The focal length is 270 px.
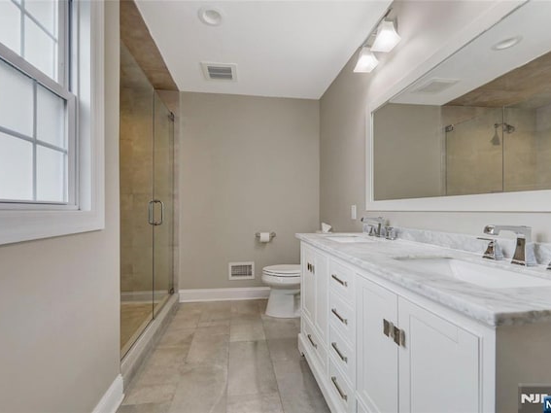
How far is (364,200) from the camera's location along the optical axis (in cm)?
208

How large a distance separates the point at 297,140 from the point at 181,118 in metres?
1.36

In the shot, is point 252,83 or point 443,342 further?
point 252,83

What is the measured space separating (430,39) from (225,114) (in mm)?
2158

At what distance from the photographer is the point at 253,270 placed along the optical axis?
3.10 meters

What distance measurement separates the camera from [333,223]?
8.93ft

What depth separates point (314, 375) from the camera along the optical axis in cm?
159

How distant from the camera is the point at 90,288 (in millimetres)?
1181

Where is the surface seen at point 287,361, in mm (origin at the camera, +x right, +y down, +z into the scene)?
(76, 1051, 1815)

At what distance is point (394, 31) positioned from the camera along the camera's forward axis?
1608mm

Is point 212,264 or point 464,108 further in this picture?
point 212,264

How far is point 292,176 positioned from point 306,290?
64.7 inches

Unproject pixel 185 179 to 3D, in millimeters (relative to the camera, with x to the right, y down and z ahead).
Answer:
(-1027, -308, 2989)

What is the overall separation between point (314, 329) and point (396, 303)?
941 millimetres

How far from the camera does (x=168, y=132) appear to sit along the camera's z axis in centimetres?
288

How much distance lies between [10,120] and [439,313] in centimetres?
139

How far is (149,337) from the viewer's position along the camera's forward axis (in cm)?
193

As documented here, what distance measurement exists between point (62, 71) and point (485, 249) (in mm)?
1894

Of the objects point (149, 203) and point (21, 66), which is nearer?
point (21, 66)

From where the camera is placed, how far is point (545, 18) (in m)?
0.89

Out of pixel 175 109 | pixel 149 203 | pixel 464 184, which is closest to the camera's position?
pixel 464 184

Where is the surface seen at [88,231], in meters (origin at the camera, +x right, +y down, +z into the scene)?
(-0.83, 0.11, 1.16)

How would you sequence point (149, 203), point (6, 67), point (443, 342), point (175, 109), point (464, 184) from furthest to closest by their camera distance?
point (175, 109) > point (149, 203) > point (464, 184) > point (6, 67) > point (443, 342)
